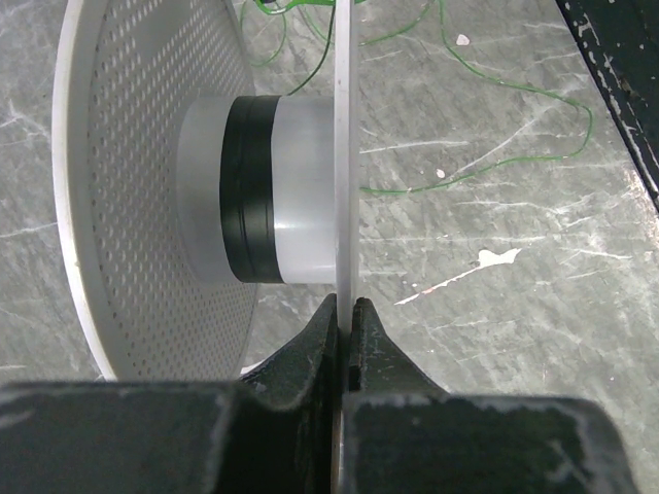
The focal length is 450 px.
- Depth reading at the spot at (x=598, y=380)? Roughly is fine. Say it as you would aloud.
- thirty-four centimetres
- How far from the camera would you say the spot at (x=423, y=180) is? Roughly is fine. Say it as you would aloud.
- thirty-seven centimetres
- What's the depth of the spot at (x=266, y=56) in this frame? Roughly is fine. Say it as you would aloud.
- forty centimetres
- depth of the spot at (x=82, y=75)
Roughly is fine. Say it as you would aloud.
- eleven centimetres
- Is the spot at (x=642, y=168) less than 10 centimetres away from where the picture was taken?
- no
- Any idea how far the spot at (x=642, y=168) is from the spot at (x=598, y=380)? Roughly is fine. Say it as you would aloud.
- seventeen centimetres
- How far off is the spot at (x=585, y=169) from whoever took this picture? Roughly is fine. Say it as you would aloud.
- thirty-three centimetres
